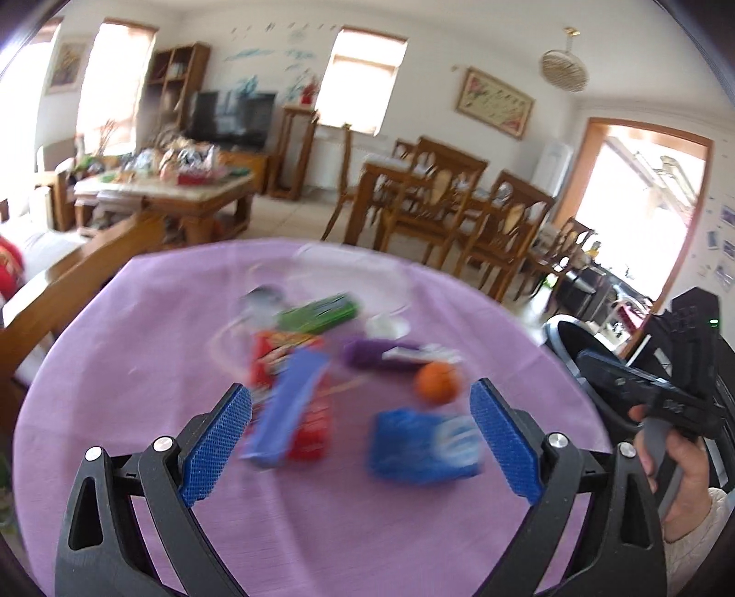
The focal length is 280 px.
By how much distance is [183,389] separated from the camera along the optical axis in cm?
18.0

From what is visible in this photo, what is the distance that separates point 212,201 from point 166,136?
105.53 inches

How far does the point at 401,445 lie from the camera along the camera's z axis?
6.66 inches

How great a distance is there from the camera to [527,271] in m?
2.749

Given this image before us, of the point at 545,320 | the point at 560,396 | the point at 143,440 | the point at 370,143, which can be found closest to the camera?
the point at 143,440

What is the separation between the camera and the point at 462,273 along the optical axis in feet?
8.592

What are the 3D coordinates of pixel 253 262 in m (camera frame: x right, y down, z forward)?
(-0.135, -0.056, 0.336)

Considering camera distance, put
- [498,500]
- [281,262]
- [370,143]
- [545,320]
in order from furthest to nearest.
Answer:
[370,143], [545,320], [281,262], [498,500]

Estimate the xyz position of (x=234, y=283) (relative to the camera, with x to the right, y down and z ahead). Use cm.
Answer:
(-14.2, -2.8, 29.7)

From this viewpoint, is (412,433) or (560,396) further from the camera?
(560,396)

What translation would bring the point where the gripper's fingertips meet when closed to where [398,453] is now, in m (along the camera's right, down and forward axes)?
(0.025, 0.060, 0.035)

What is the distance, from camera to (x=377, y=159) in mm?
1859

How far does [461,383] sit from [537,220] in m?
1.861

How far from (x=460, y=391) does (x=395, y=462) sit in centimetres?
12.2

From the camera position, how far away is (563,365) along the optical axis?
0.310 m

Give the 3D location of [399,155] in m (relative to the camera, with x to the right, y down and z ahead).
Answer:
(0.477, -1.888, 3.149)

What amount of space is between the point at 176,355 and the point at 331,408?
13.9 cm

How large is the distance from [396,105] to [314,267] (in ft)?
11.639

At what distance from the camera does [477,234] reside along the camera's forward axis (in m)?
1.756

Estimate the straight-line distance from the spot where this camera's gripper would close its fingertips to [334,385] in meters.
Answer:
0.103

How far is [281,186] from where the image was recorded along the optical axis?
3201mm

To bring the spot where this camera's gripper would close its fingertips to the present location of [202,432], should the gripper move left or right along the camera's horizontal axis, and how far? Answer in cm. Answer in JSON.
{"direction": "left", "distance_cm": 4.9}

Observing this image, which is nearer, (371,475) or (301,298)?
(371,475)

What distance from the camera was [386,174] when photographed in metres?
1.752

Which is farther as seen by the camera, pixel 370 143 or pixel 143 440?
pixel 370 143

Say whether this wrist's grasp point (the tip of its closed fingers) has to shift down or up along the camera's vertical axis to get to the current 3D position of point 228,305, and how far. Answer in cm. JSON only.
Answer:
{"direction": "up", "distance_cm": 3.7}

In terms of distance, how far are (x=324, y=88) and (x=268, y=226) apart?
2128mm
